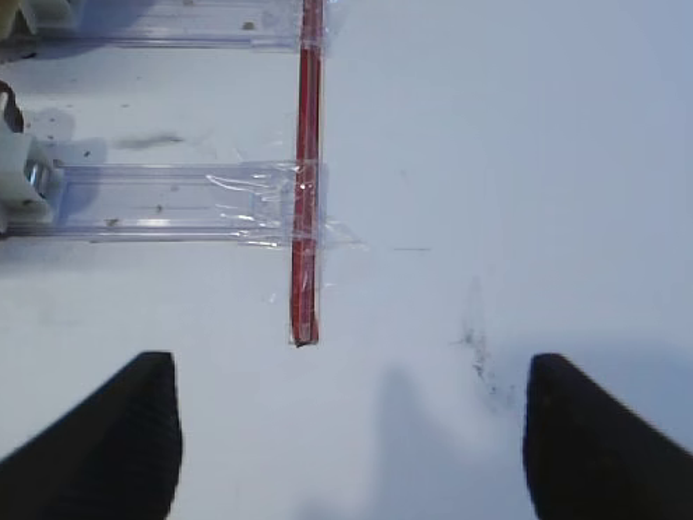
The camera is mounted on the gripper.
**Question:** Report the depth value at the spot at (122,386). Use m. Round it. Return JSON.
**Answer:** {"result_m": 0.10}

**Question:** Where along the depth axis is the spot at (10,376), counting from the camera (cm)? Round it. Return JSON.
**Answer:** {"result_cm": 27}

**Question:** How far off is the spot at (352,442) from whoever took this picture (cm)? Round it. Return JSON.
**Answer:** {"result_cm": 27}

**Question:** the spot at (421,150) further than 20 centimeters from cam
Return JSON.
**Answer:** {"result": true}

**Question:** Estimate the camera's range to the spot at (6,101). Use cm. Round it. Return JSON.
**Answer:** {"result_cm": 26}

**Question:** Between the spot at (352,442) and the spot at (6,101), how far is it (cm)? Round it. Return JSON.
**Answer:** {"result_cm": 19}

